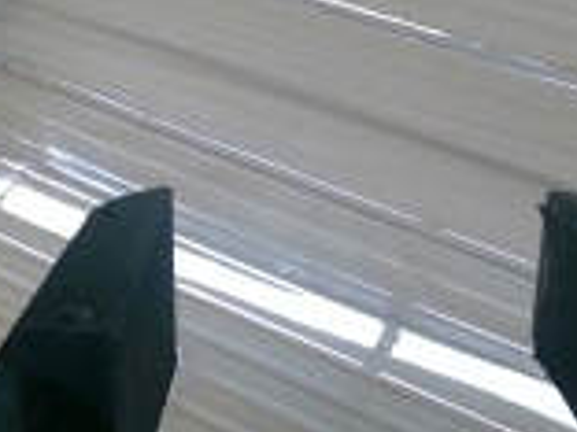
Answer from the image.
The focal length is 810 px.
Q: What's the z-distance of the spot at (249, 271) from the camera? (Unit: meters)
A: Estimated at 0.240m.
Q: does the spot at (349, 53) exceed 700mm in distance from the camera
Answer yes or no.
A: no
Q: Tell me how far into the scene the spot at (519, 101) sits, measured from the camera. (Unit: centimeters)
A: Roughly 27.1cm.
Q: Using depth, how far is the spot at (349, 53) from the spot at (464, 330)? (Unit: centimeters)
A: Around 11.1cm.
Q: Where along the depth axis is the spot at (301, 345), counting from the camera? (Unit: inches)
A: Estimated at 8.9in.
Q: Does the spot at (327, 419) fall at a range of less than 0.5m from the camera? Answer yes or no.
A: yes
